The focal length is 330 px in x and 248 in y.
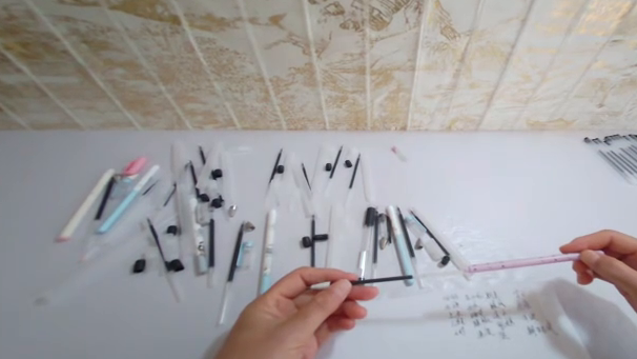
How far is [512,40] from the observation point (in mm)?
348

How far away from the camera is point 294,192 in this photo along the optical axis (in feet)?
1.477

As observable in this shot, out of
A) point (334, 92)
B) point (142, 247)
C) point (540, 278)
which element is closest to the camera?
point (540, 278)

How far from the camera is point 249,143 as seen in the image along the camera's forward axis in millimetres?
537

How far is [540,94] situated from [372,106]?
0.272m

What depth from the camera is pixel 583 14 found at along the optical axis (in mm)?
303

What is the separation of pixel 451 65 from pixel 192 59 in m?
0.324

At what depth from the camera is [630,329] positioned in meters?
0.270

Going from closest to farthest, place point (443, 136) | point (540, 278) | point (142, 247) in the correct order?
point (540, 278) < point (142, 247) < point (443, 136)

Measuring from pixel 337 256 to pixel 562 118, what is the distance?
1.614 ft

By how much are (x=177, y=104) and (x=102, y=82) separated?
8.2 cm

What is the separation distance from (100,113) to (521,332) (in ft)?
2.072

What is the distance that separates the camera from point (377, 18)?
0.352 meters

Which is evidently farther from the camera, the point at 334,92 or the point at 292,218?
the point at 334,92

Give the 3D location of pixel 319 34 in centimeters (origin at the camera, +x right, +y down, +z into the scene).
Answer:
(0.0, -22.7, 38.3)

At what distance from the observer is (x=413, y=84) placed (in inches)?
17.16

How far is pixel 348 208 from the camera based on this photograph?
1.375ft

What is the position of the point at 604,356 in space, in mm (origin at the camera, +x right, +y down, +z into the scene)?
(250, 213, 260)

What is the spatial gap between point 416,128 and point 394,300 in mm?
349

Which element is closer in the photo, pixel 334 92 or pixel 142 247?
pixel 142 247

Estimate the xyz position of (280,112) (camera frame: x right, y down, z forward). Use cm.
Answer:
(-5.3, -13.6, 52.5)

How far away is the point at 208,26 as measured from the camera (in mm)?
399
